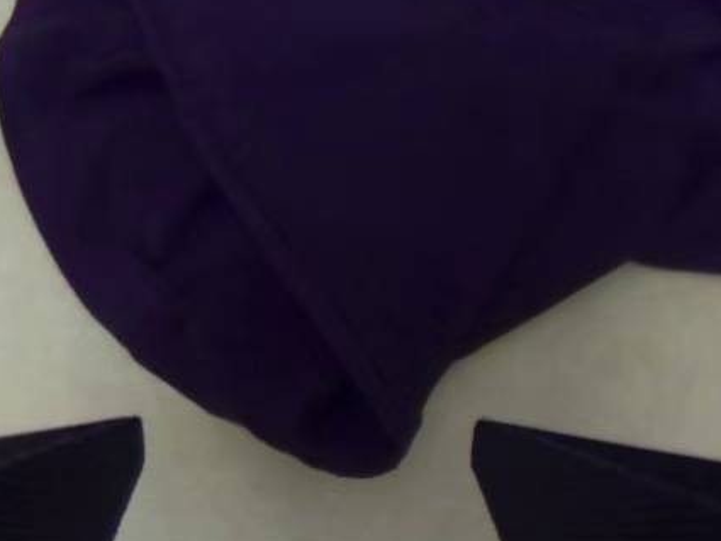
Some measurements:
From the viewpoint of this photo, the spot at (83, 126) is 16.2 centimetres away.
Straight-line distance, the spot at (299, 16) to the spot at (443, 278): 9.5 centimetres.
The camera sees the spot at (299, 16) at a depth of 17.6 centimetres.
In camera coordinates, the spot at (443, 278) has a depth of 16.6 centimetres.
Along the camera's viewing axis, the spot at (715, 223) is 19.3 centimetres out.
